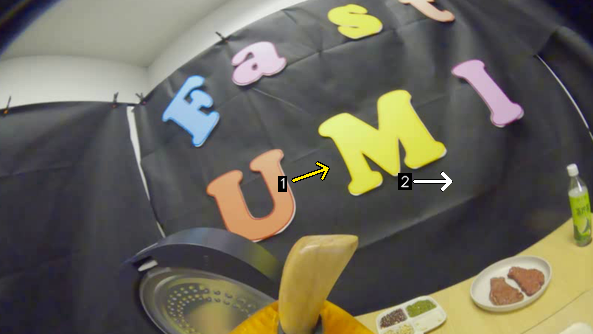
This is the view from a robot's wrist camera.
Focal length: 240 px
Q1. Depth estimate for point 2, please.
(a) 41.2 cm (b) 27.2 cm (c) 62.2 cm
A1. (c)

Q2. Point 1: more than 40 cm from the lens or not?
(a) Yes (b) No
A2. (a)

